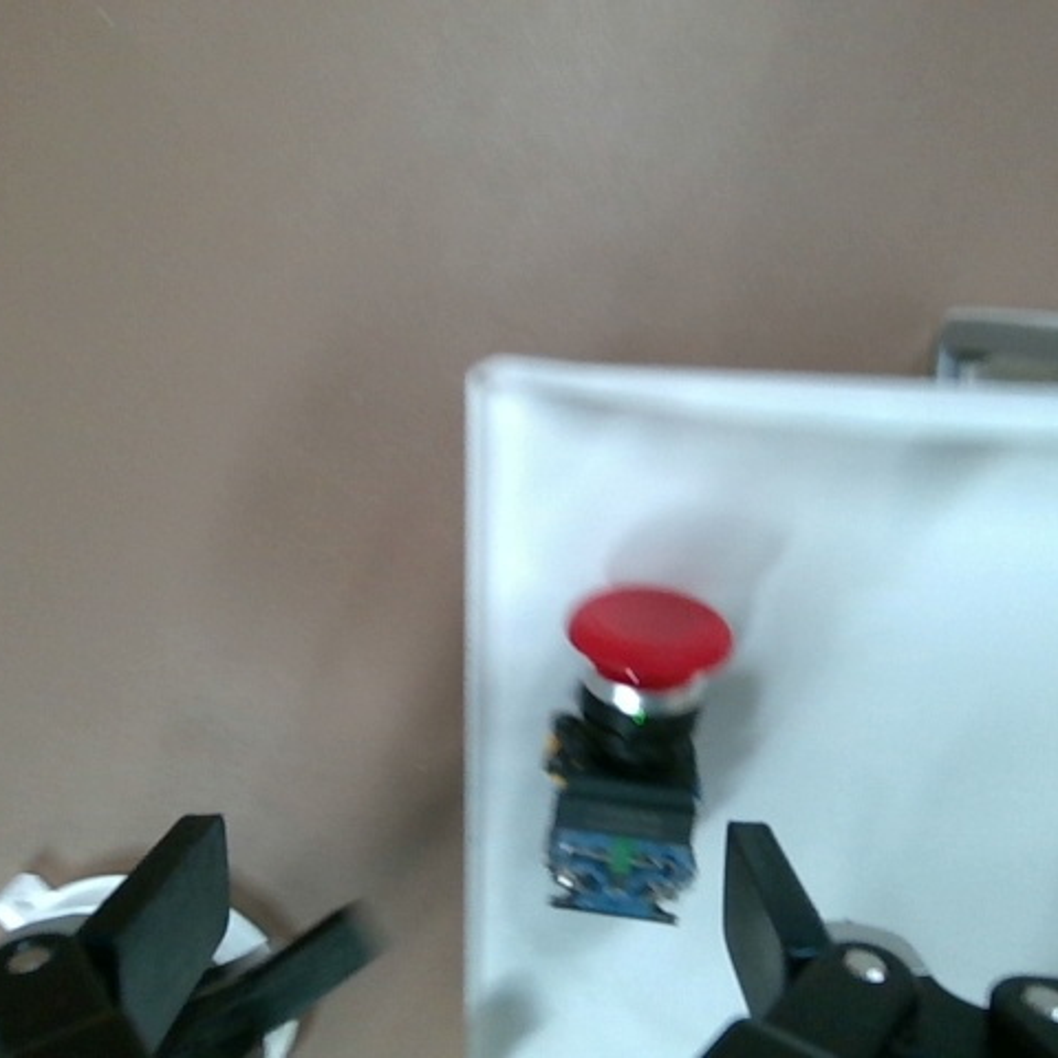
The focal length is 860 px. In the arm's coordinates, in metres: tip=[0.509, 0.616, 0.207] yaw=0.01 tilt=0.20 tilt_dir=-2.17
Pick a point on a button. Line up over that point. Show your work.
Button: pixel (638, 739)
Spot straight below the gripper: (525, 685)
Offset right in the image ≈ 0.030 m
Offset up in the image ≈ -0.004 m
Image right, in the arm's axes = (cos(yaw), sin(yaw)) = (cos(0.01), sin(0.01)) = (1.000, 0.010)
Image up, in the arm's axes = (-sin(yaw), cos(yaw)) = (-0.010, 1.000)
Move = offset right × image right + offset up × image up = 0.030 × (1.000, 0.010) + (-0.004) × (-0.010, 1.000) = (0.030, -0.004) m
New position = tip + move = (0.509, 0.616) + (0.030, -0.004) = (0.539, 0.612) m
Distance to move = √(0.030² + (-0.004)²) = 0.030 m
Already lined up (within 0.02 m)? 0.030 ≥ 0.02, so no
